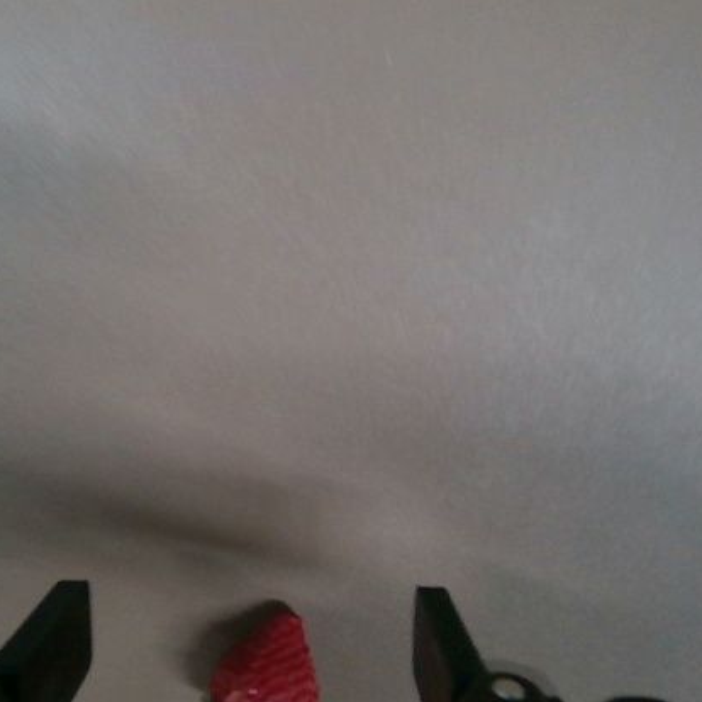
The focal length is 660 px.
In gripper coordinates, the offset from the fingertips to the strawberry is 0.2 centimeters to the right, 2.4 centimeters down and 1.7 centimeters forward.
